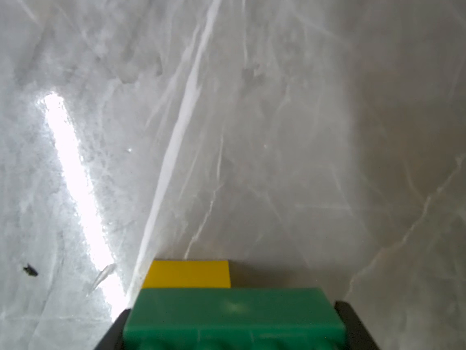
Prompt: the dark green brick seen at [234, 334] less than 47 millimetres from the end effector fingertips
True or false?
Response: True.

